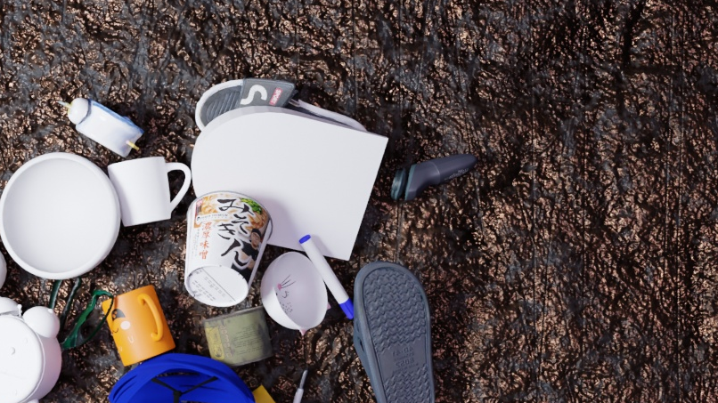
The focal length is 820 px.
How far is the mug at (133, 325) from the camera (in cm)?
115.4
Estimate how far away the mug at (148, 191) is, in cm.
117.3
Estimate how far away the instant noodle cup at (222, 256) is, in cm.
112.6
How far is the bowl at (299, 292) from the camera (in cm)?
118.9
